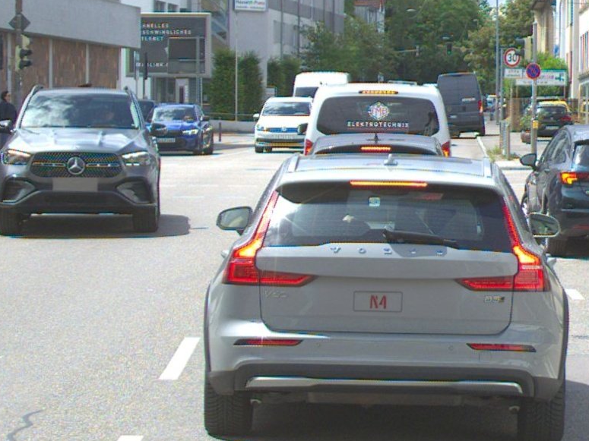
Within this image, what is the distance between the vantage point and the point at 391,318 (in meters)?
12.6

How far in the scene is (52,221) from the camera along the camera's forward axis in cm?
3333

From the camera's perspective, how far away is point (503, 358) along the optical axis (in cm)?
1251

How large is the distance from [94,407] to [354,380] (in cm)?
261

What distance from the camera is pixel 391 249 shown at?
12646mm

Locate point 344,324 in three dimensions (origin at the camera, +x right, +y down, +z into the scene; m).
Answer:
(0.24, 0.50, 12.68)

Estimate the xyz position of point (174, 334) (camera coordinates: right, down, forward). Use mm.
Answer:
(-900, 851, 19700)

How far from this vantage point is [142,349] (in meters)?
18.5

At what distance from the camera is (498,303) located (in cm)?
1265

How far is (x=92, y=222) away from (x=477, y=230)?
66.4 feet

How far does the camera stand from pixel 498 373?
41.1 feet

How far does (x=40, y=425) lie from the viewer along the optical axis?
1395cm

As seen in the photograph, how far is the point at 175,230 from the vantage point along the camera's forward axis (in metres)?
32.5

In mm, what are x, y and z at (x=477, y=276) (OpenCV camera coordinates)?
(889, 270, 12637)

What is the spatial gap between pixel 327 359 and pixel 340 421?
5.87 ft

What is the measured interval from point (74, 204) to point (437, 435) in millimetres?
18405
